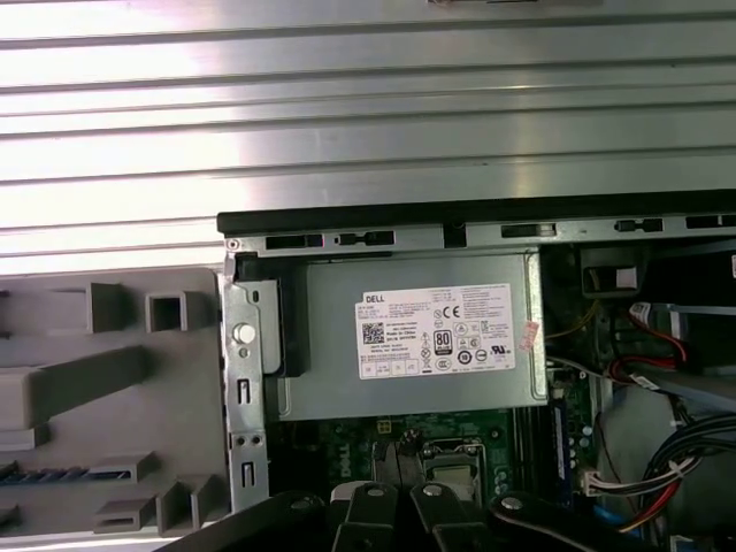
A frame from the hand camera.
Q1. The spot at pixel <277, 108> to the blue-edged stick at <560, 442>, how far?
1: 35.1 centimeters 2: 7.7 centimeters 3: 16.5 centimeters
A1. 1

Q2. How far into the scene is the blue-edged stick at <560, 442>, counting from the camera?
1: 34.3 centimeters 2: 57.6 centimeters 3: 96.7 centimeters 4: 20.4 centimeters
A2. 1

Q3. How far away from the viewer does the spot at pixel <368, 489> sit?
1: 5.7 centimeters 2: 11.2 centimeters
A3. 2

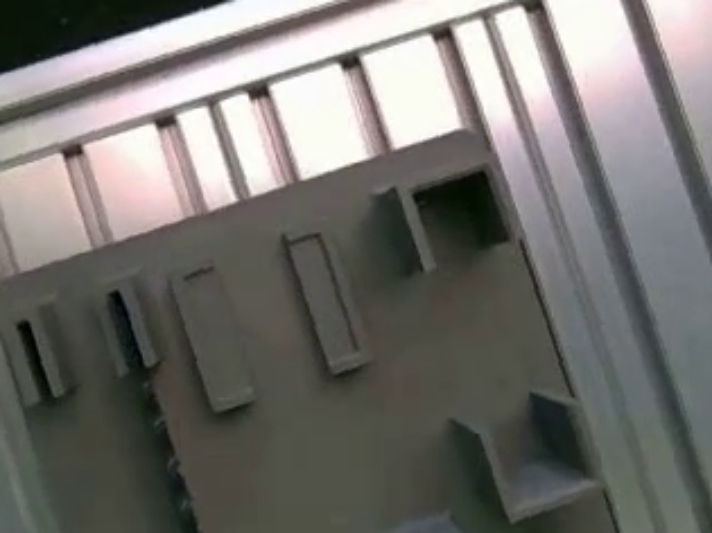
Q4. The grey tray at <308, 446> to the spot at pixel <588, 312>, how far?
1: 34.2 centimeters 2: 12.7 centimeters 3: 56.1 centimeters 4: 20.8 centimeters
A4. 2

Q5. How far into the scene is the spot at pixel <168, 527>, counting from the camera?
1: 16.2 centimeters 2: 7.5 centimeters 3: 35.0 centimeters
A5. 3

Q6. How far away from the viewer does the spot at pixel <577, 348> sit?
1: 38.0 centimeters 2: 17.8 centimeters
A6. 1

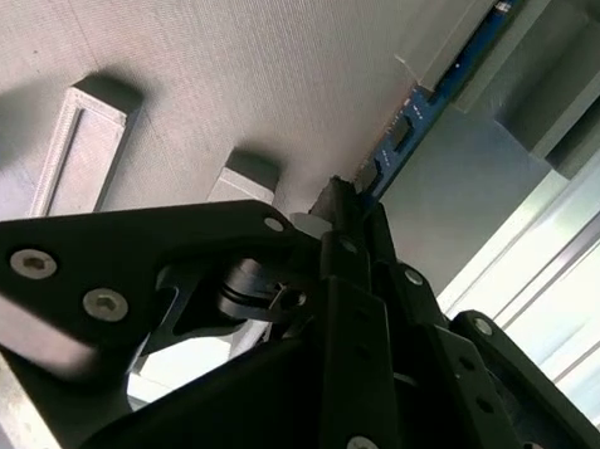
Q7. The spot at pixel <49, 69> to the grey tray at <227, 52>, how far?
1: 5.3 centimeters 2: 7.9 centimeters 3: 11.7 centimeters
A7. 1

Q8. How far into the scene is the spot at pixel <42, 8>, counting from the camera?
1: 27.7 centimeters 2: 13.9 centimeters
A8. 2

Q9. How far away from the viewer does the spot at pixel <390, 203> sit?
1: 16.3 centimeters 2: 4.4 centimeters 3: 8.5 centimeters
A9. 1

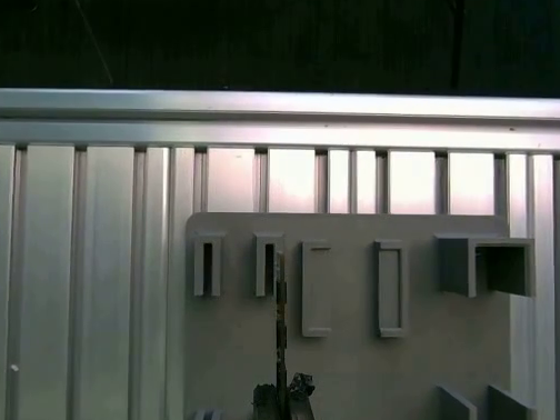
Q10. The spot at pixel <197, 127> to the spot at pixel <16, 56>, how far?
1: 816.8 centimeters 2: 206.5 centimeters 3: 410.7 centimeters 4: 103.8 centimeters
A10. 4

Q11. How far into the scene is the grey tray at <352, 368>, counting from the camera?
1: 27.8 centimeters 2: 15.8 centimeters 3: 5.1 centimeters 4: 8.9 centimeters
A11. 1

Q12. How far away from the viewer does the spot at pixel <378, 176> sit?
1: 8.5 centimeters 2: 29.5 centimeters 3: 19.4 centimeters 4: 12.8 centimeters
A12. 2

